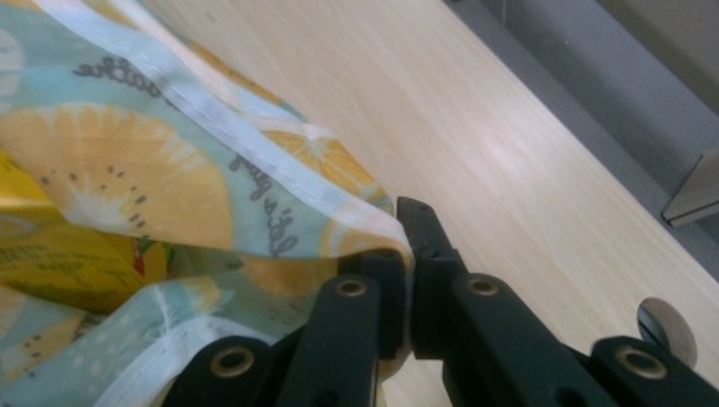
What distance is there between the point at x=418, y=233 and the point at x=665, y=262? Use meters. Around 0.303m
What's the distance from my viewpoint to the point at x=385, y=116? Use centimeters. Around 26.7cm
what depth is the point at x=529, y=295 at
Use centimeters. Around 23.7cm
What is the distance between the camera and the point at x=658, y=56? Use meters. Around 1.165m
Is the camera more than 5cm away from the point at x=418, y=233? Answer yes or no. Yes
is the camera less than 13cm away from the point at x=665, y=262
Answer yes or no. No
